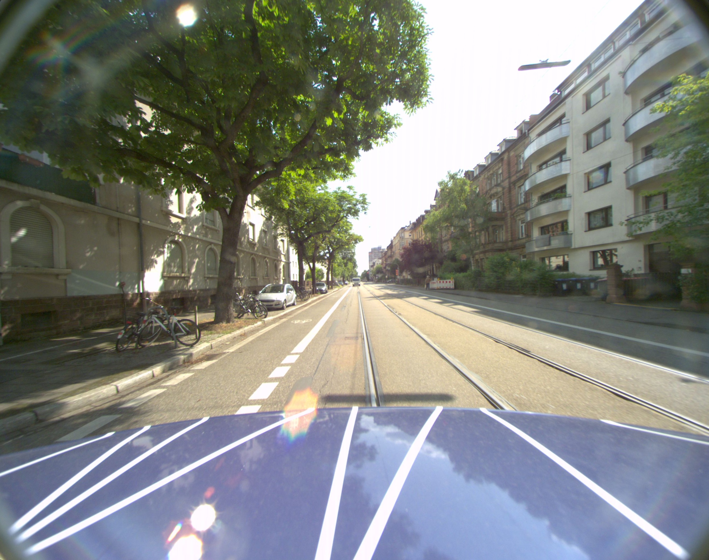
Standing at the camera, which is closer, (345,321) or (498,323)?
(498,323)

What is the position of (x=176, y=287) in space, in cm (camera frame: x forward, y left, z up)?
(1220, 880, -23)

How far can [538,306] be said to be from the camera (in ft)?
42.4

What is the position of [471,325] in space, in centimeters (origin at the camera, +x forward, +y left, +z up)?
(837, -388, -143)

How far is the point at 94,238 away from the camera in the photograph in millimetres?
8428

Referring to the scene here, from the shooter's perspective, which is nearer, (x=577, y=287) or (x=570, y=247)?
(x=577, y=287)

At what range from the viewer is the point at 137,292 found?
1003 centimetres

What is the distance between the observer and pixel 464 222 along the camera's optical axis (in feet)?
92.1

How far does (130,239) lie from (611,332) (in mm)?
16416

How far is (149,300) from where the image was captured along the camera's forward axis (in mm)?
10487

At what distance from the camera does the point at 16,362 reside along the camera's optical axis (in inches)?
209

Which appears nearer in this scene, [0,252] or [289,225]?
[0,252]

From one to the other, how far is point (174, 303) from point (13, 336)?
585 centimetres

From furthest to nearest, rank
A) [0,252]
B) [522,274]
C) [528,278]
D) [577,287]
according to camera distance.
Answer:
[522,274] → [528,278] → [577,287] → [0,252]

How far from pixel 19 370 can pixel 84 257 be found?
461 centimetres

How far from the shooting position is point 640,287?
11.1 m

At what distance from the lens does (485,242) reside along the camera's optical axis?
96.9 feet

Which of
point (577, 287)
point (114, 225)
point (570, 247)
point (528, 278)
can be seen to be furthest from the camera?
point (570, 247)

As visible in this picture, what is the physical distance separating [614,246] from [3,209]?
2797 centimetres

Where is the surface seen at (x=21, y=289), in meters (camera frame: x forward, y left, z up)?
(6.58, 8.85, -0.17)

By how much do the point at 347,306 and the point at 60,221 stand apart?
40.0 ft

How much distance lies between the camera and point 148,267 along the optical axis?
10578mm

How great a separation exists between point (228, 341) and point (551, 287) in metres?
18.1
